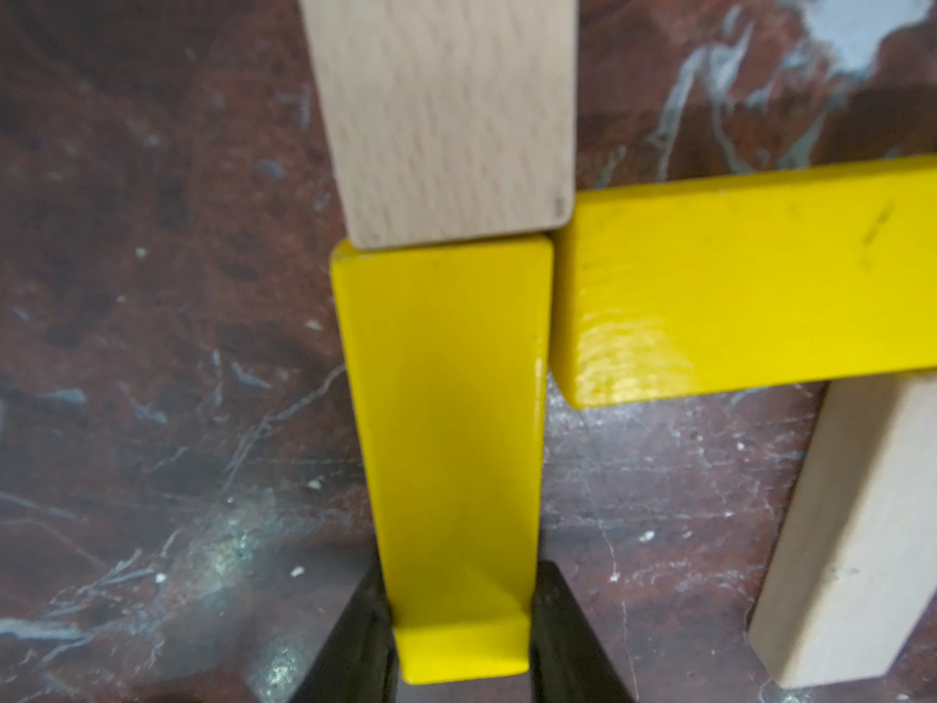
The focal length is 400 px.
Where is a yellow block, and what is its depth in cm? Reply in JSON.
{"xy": [444, 311], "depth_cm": 5.5}
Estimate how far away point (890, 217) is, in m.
0.06
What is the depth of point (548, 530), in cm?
9.5
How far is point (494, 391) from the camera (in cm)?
6.1
